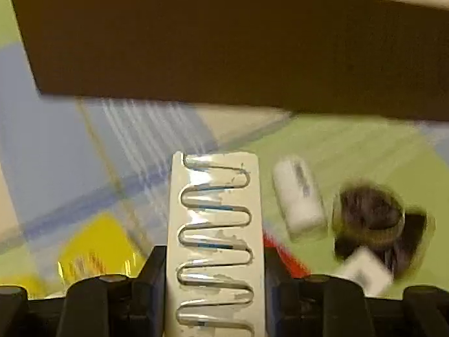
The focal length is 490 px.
> Ignoring the half of the frame that the yellow packet at (94, 257) is in, which half remains to look at, right or left?
Right
> If you had to point to where the yellow packet at (94, 257) isn't, would you point left or right of centre?
Right
> Suppose a light puff of air blows the white blister pack slightly toward the camera's left. Do the white blister pack and the small white bottle at (299, 194) end up closer together or further apart?
Further apart
> Suppose a gap were cut just big enough for the small white bottle at (299, 194) to drop through. Could the brown box at (262, 47) be dropped through it?
No
> Using a depth slice that isolates whichever of the small white bottle at (299, 194) and the white blister pack is nearer, would the slice exclude the white blister pack?
No
> Would the yellow packet at (94, 257) need a longer hook than the white blister pack to pull it in to the camera?
Yes
